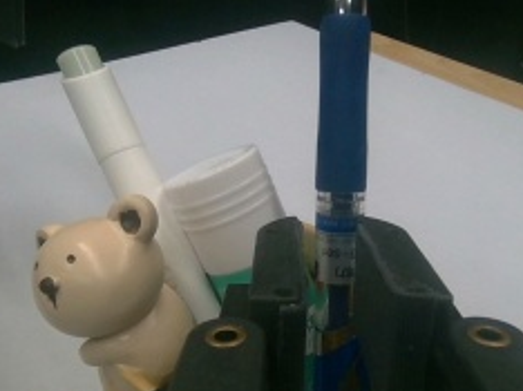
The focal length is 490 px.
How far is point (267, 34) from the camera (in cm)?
53.1
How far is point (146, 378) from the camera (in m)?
0.102
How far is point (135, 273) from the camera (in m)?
0.096
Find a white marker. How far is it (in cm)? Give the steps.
Location: (99, 103)
Endpoints: (115, 195), (158, 176)
Size in the image = sqrt((158 - 115)**2 + (195 - 176)**2) = 47 px
Physical size ~ 1.2 cm
Depth = focal length * physical size / size in the image = 490 * 1.2 / 47 = 12.5 cm
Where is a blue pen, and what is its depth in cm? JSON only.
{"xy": [343, 387], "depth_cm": 9.5}
